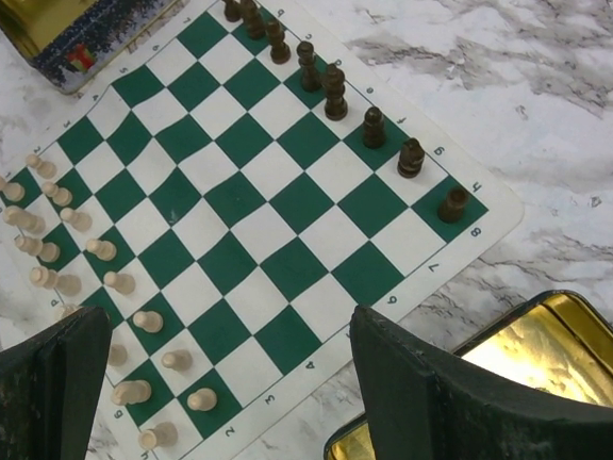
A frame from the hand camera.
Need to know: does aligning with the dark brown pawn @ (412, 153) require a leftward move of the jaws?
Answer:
No.
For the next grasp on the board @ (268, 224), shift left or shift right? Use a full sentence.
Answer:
In the photo, the board @ (268, 224) is found to the right of the gripper.
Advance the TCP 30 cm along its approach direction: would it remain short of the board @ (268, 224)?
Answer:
No.
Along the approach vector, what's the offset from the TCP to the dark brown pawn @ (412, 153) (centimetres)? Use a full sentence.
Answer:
The dark brown pawn @ (412, 153) lies ahead of the gripper tips, along the gripper axis, by 16.8 cm.
